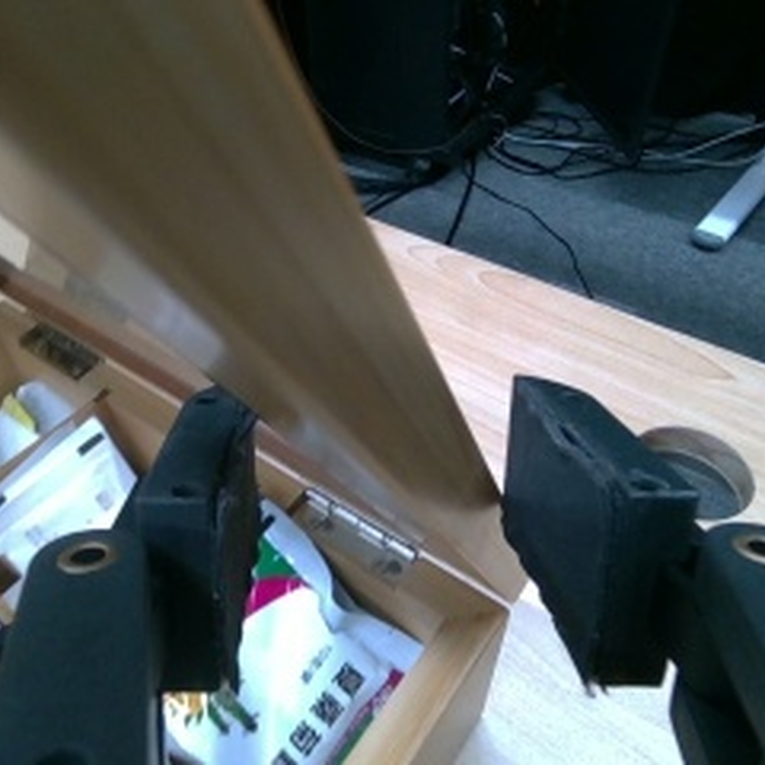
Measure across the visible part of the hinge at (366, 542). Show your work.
Real size: about 3.4 cm
Edge pixels: (305, 505), (405, 566)
Apparent size = sqrt((405 - 305)^2 + (566 - 505)^2) = 117 px
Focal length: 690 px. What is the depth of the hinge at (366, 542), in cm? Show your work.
Depth = focal length * real size / apparent size = 690 * 3.4 / 117 = 20.1 cm
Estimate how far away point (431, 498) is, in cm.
9.0
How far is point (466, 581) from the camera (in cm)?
18.0
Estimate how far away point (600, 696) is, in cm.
22.9
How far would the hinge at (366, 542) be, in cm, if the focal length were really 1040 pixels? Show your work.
Depth = focal length * real size / apparent size = 1040 * 3.4 / 117 = 30.2 cm
